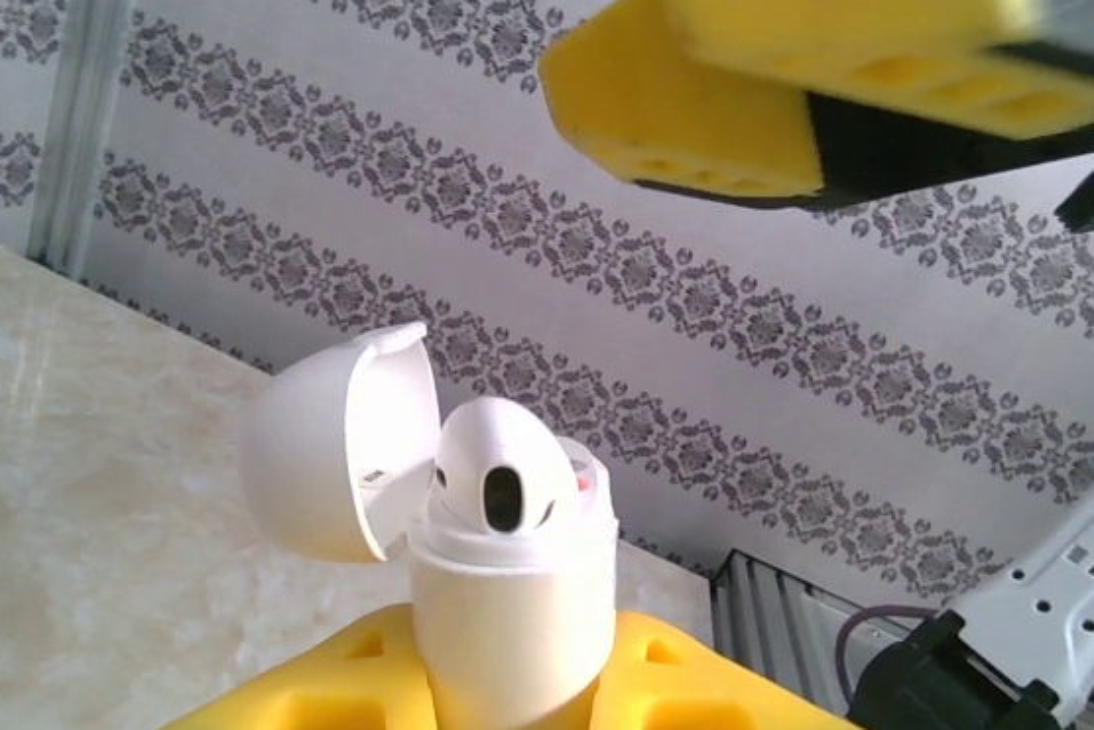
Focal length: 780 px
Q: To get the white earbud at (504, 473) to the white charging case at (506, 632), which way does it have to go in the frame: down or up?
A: down
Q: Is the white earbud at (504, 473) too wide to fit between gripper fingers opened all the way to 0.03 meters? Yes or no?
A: no
